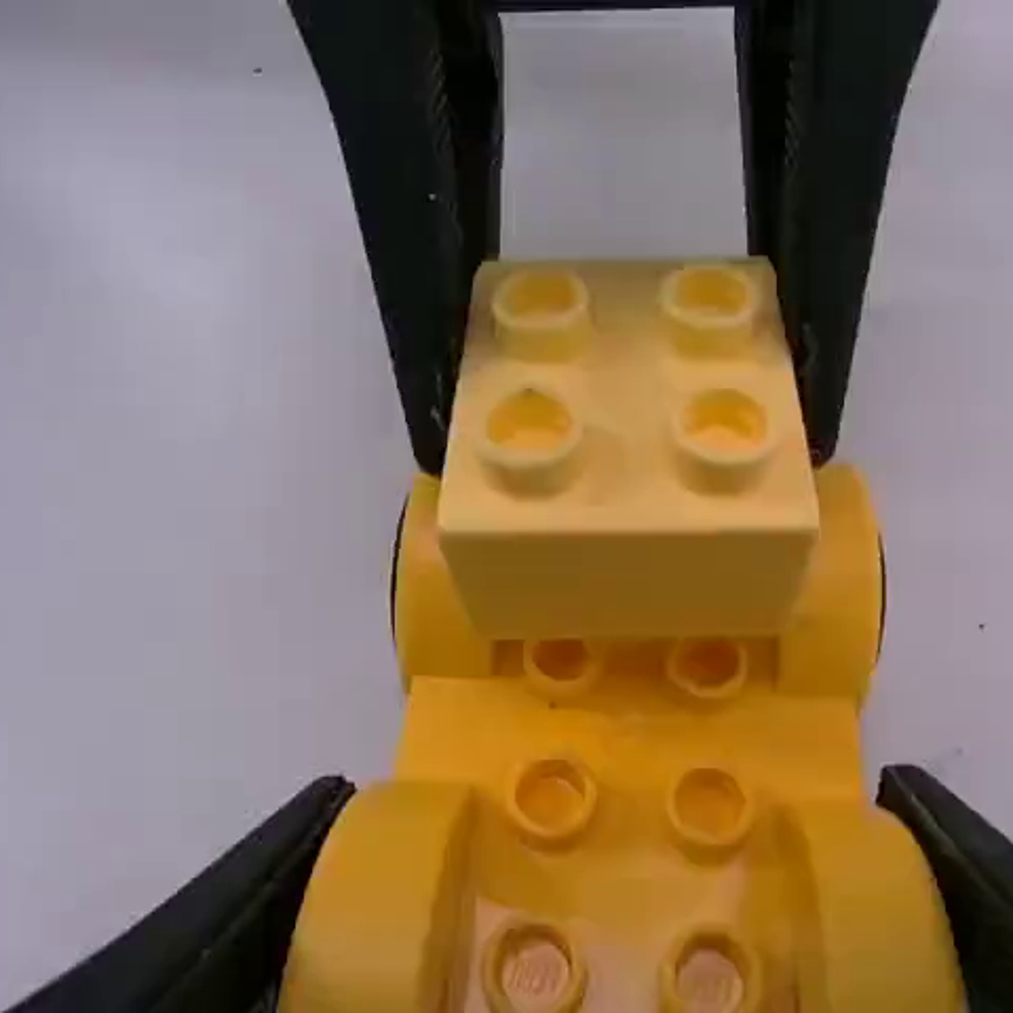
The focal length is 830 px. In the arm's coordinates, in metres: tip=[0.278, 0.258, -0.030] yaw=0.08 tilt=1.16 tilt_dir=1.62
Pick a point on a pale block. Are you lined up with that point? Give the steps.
Pale block: at (627, 404)
Where the gripper would land if it went straight down: (624, 819)
Error right in the picture ≈ -0.002 m
Error up in the picture ≈ 0.023 m
Picture right, in the arm's axes = (cos(yaw), sin(yaw)) = (cos(0.08), sin(0.08)) = (0.997, 0.080)
Picture up, in the arm's axes = (-sin(yaw), cos(yaw)) = (-0.080, 0.997)
Move = error right · picture right + error up · picture up = -0.002 · (0.997, 0.080) + 0.023 · (-0.080, 0.997) = (-0.004, 0.023) m
New position = tip + move = (0.278, 0.258) + (-0.004, 0.023) = (0.274, 0.281) m
Length of the move = √((-0.004)² + 0.023²) = 0.023 m
Lined up (within 0.02 m)? 0.023 ≥ 0.02, so no
